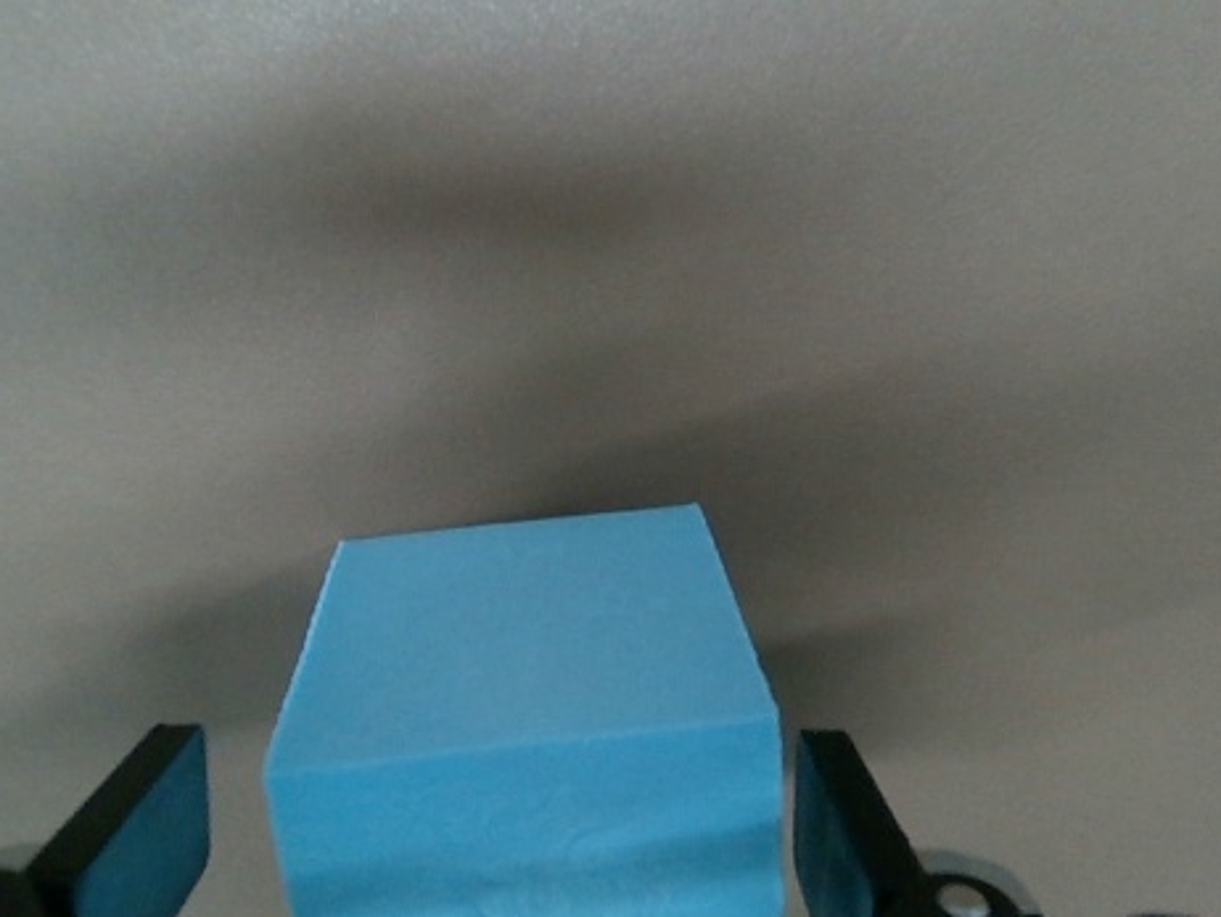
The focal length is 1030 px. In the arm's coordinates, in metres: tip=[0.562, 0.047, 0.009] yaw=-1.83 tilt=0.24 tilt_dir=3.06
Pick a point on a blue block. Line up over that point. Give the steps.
Blue block: pixel (521, 778)
Where the gripper would land: (504, 752)
Error right in the image ≈ 0.003 m
Error up in the image ≈ 0.028 m (measured parallel to the ground, though from here the point appears below the landing spot)
Image right, in the arm's axes = (cos(yaw), sin(yaw)) = (cos(-1.83), sin(-1.83)) = (-0.256, -0.967)
Image up, in the arm's axes = (-sin(yaw), cos(yaw)) = (0.967, -0.256)
Move = error right * image right + error up * image up = 0.003 * (-0.256, -0.967) + 0.028 * (0.967, -0.256) = (0.026, -0.010) m
Goal = tip + move = (0.562, 0.047) + (0.026, -0.010) = (0.588, 0.037) m
Distance to move = sqrt(0.026^2 + (-0.010)^2) = 0.028 m
Already lined up (within 0.02 m)? 0.028 >= 0.02, so no
